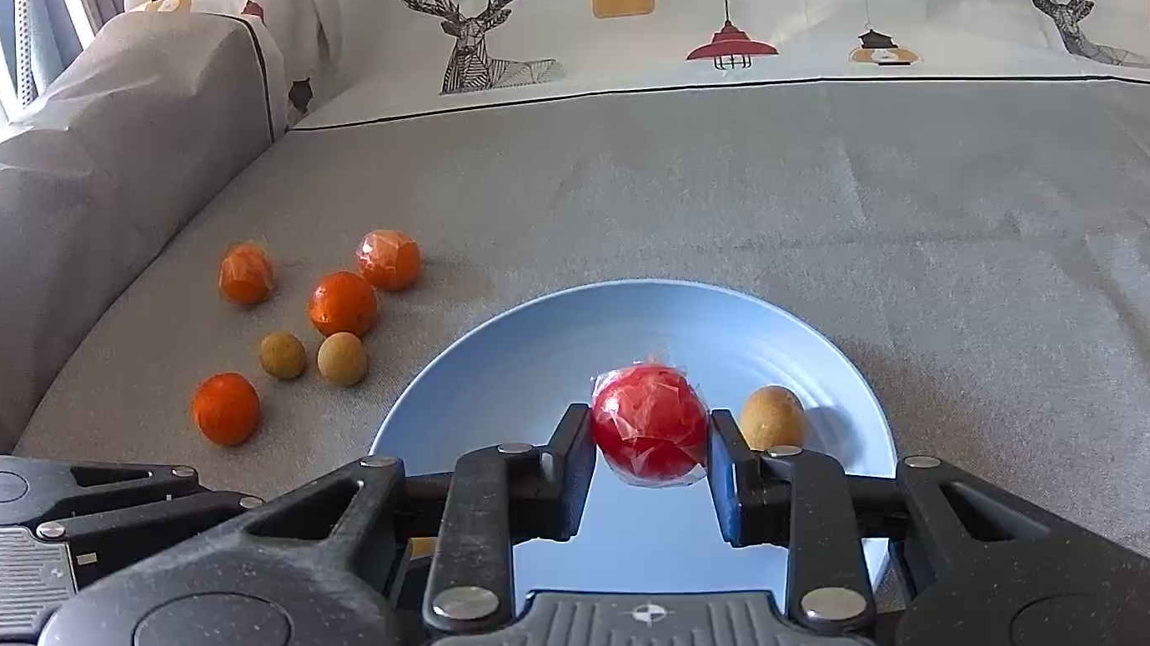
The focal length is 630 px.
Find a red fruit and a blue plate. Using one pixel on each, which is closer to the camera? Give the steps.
Red fruit: pixel (650, 422), depth: about 13.4 cm
Blue plate: pixel (506, 380), depth: about 26.8 cm
Comparison: 13.4 < 26.8
Closer to the camera: red fruit
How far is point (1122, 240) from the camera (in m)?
0.298
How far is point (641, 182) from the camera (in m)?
0.397
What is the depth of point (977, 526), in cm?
7.6
